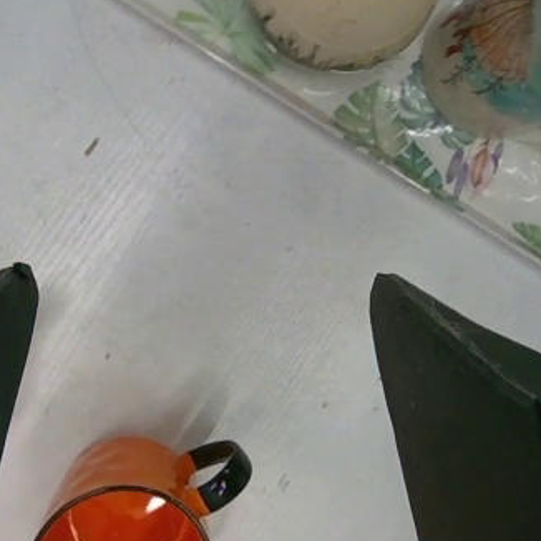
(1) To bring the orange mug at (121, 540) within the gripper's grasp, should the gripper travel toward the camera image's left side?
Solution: yes
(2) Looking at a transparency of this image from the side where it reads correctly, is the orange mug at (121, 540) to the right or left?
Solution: left
